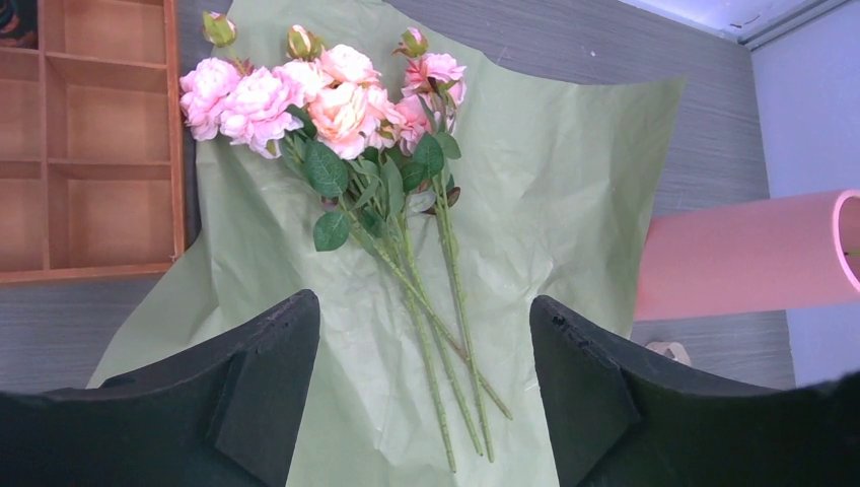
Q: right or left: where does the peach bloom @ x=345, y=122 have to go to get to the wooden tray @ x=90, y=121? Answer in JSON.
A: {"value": "left"}
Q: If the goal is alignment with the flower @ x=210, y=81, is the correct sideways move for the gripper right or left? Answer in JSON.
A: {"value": "left"}
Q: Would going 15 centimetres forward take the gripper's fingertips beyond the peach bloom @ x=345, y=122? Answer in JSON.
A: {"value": false}
